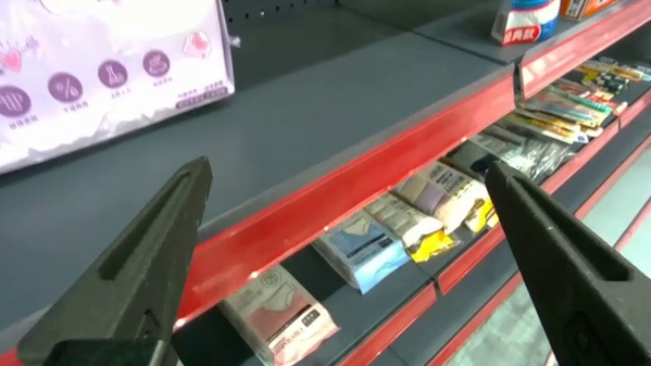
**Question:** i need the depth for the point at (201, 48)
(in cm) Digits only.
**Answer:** 28.2

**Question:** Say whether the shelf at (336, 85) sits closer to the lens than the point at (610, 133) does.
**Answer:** yes

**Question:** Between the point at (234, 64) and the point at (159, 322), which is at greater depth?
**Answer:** point at (234, 64)

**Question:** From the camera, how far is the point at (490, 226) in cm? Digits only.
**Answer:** 76.3

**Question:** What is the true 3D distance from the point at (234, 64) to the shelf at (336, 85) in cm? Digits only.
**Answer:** 12.9

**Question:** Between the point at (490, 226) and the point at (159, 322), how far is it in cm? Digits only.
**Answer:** 78.7

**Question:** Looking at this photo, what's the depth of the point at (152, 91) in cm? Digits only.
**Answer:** 28.0

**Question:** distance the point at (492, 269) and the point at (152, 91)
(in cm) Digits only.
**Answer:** 115.0

